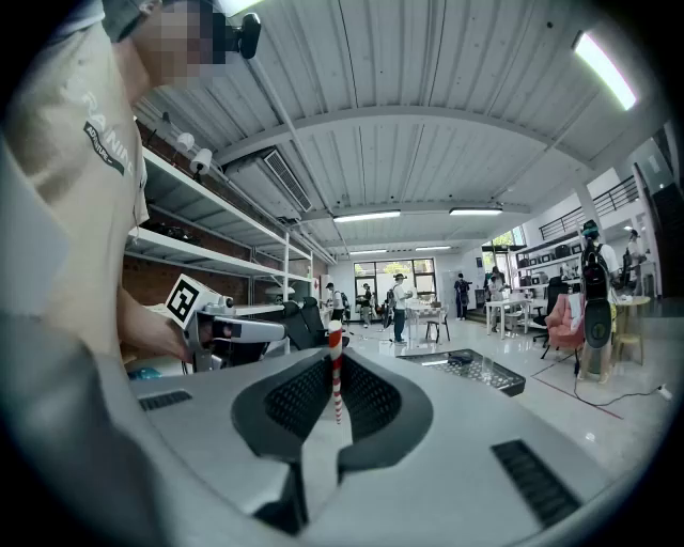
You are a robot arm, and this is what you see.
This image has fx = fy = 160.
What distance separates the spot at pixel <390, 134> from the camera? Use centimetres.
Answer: about 151.0 cm
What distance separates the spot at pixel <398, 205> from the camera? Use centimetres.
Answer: about 298.8 cm
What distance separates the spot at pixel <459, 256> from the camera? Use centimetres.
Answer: about 515.9 cm
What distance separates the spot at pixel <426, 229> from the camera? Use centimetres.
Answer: about 421.0 cm
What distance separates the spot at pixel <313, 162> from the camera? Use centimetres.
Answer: about 198.3 cm
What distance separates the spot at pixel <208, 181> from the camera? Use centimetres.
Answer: about 148.5 cm
